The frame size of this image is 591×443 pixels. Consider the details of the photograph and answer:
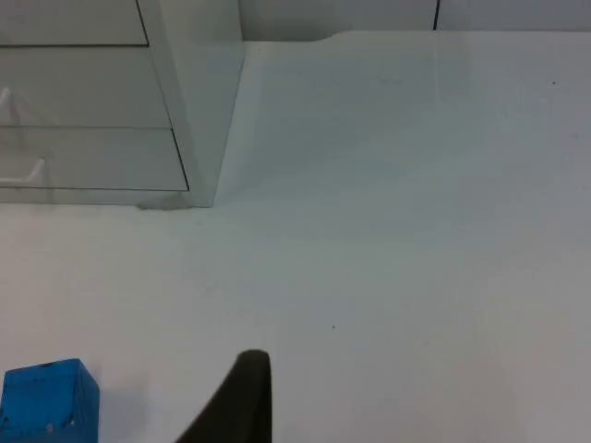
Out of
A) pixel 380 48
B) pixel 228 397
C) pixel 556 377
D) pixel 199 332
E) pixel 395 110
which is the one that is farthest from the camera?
pixel 380 48

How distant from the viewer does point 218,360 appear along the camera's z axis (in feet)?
1.44

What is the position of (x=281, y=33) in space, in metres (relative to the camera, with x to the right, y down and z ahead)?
(-0.017, -0.258, 0.713)

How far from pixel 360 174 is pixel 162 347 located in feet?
0.83

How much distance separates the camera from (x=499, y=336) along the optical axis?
1.430 ft

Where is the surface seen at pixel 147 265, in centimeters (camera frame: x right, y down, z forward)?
(-13.2, 2.5, 50.4)

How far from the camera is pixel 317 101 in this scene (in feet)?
2.10

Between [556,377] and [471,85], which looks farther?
[471,85]

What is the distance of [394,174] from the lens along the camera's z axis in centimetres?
55.7

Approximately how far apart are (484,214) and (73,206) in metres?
0.39

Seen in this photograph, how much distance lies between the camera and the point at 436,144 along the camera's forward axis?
58.1 centimetres

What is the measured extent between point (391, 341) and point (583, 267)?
17.7cm

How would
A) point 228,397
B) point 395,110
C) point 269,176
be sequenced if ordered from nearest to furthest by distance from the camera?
point 228,397, point 269,176, point 395,110

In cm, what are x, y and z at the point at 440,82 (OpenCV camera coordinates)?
(16.7, -17.7, 64.6)

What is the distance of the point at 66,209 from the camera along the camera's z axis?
0.56m

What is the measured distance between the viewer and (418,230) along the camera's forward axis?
50.9 centimetres

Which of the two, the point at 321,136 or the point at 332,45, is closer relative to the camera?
the point at 321,136

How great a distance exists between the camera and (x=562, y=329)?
1.429 ft

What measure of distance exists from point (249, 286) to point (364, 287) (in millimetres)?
98

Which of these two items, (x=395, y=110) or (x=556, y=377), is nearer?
(x=556, y=377)

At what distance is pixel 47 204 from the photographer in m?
0.56

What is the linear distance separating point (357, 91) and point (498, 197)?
0.21m

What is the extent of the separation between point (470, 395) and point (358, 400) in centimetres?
8.0
